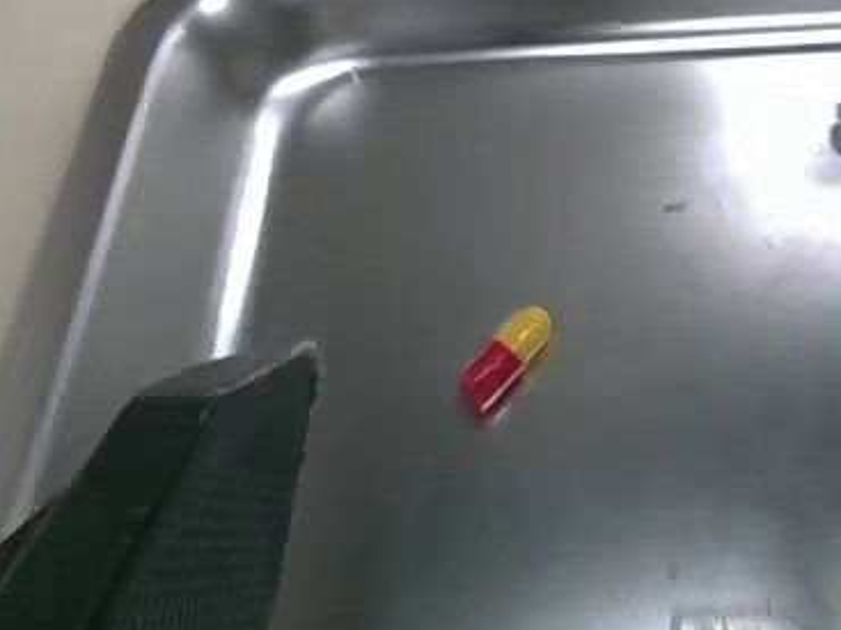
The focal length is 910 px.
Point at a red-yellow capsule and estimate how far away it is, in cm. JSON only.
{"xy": [505, 360], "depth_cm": 15.4}
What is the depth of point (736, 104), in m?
0.189
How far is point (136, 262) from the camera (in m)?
0.157
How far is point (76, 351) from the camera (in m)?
0.142
